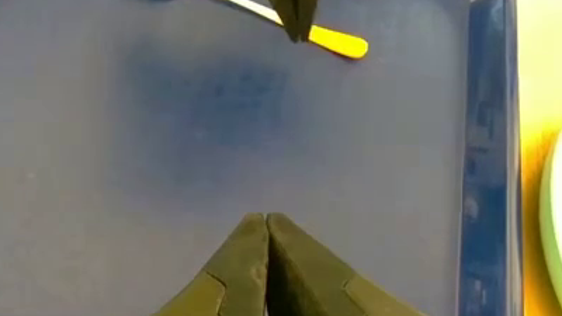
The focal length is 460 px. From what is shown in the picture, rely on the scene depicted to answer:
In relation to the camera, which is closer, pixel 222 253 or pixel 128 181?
pixel 222 253

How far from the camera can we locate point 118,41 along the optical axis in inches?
10.26

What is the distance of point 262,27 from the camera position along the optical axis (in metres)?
0.29

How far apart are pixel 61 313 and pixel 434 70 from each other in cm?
25.9

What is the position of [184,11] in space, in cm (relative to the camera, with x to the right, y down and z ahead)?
(-6.1, -9.2, 28.1)

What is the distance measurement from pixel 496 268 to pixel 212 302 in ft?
0.74

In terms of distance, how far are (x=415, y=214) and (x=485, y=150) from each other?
0.06 metres

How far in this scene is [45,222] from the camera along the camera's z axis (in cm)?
20.8

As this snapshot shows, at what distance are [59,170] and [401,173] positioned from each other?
0.19 metres

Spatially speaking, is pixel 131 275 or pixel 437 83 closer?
pixel 131 275

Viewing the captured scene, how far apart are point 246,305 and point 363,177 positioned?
0.20 m

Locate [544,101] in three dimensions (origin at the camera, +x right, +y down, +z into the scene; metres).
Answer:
(0.182, -0.039, 0.342)

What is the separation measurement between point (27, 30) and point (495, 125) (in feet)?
0.94

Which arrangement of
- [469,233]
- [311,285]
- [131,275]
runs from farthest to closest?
1. [469,233]
2. [131,275]
3. [311,285]

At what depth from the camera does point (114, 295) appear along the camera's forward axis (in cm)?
20.3

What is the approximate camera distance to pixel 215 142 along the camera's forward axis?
0.25m

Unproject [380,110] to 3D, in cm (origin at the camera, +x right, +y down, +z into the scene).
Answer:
(5.8, -2.9, 28.3)

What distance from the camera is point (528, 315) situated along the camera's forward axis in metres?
0.25

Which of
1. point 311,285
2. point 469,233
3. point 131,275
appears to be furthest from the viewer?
point 469,233

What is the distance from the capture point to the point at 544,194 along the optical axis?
0.897ft

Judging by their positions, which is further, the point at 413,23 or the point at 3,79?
the point at 413,23

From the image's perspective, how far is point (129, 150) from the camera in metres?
0.23

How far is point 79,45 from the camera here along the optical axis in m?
0.25
